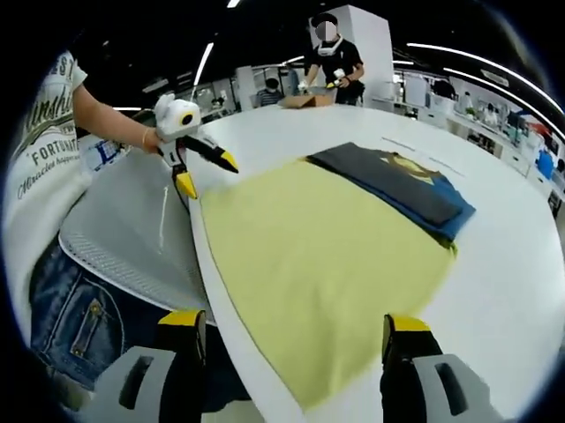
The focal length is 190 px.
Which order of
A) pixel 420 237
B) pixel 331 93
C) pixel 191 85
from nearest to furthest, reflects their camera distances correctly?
1. pixel 420 237
2. pixel 331 93
3. pixel 191 85

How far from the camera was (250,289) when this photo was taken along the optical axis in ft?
0.600

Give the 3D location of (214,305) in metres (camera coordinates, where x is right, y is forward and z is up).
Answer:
(-0.081, 0.173, -0.081)

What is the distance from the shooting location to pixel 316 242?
0.718 feet

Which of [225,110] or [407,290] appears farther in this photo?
[225,110]

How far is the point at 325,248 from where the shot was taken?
0.696 feet

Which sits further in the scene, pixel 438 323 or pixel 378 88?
pixel 378 88

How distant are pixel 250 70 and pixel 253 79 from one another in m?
0.354

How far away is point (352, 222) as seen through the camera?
0.777 feet

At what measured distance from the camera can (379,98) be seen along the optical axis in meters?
2.033

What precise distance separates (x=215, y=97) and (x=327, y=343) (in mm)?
6197

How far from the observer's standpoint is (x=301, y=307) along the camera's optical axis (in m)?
0.162

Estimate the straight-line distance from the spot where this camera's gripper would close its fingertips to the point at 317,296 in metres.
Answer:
0.044

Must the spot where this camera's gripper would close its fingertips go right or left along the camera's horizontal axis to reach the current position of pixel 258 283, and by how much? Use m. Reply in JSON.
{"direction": "left", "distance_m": 0.046}

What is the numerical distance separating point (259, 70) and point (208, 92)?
64.43 inches

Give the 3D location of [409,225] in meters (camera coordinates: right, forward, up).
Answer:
(0.160, 0.220, 0.004)

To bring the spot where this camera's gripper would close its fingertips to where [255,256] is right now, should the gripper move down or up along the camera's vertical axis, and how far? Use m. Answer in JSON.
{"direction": "up", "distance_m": 0.022}

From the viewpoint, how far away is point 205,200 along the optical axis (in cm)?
32.7

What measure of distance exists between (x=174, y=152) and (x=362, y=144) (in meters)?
0.456

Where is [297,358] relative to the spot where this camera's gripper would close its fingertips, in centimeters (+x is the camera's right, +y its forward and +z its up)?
(-0.6, -0.1, -5.2)

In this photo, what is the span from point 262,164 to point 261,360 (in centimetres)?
38.6

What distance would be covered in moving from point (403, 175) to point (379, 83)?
274.1 cm

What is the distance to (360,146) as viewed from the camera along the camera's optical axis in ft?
1.467

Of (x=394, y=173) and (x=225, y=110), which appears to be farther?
(x=225, y=110)

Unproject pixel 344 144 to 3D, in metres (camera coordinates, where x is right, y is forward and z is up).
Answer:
(0.137, 0.438, 0.215)

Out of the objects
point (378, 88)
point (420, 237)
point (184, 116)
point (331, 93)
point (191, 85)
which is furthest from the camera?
point (191, 85)

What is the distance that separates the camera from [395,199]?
0.853 ft
